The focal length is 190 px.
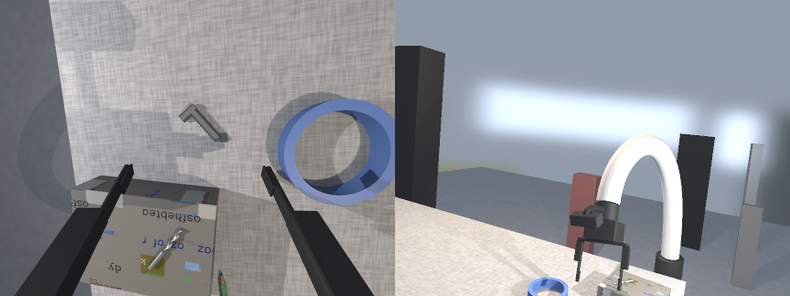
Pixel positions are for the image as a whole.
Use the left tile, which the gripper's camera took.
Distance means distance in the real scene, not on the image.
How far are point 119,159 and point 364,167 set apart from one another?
260 mm

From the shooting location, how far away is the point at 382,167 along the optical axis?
16.8cm

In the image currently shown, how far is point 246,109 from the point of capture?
200mm

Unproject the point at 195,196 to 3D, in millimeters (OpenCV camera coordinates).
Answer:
(-2, 47, 188)

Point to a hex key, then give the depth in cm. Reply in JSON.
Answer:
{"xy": [200, 121], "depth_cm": 20.0}

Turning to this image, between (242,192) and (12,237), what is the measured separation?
1.778 metres

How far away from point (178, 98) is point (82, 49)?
12.4 cm

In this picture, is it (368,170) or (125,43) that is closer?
(368,170)

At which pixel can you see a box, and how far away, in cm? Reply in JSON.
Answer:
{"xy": [150, 234], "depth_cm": 18.4}

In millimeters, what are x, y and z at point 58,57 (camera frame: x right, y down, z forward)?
(-162, -105, 225)

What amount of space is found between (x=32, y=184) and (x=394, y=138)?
1.612 m

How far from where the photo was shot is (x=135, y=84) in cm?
21.5

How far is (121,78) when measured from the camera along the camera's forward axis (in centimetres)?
21.6

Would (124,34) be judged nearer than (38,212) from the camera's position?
Yes

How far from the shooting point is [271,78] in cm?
19.2

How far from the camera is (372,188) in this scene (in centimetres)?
16.9

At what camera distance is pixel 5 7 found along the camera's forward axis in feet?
3.521

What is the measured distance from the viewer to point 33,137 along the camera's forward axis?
116.1cm
